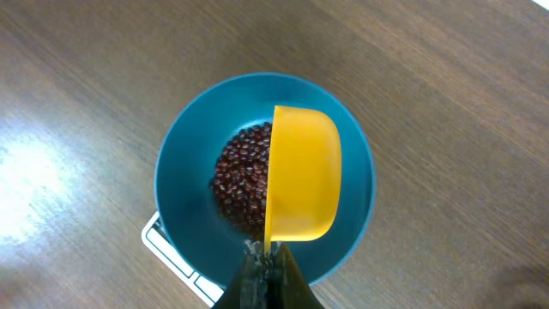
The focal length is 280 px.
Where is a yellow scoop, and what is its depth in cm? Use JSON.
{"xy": [304, 180], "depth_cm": 9.5}
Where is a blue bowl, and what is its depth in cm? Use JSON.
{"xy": [233, 106], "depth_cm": 25.2}
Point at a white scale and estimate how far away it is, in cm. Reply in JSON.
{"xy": [202, 287], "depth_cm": 28.9}
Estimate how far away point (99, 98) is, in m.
0.345
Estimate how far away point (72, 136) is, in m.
0.342
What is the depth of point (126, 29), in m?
0.353
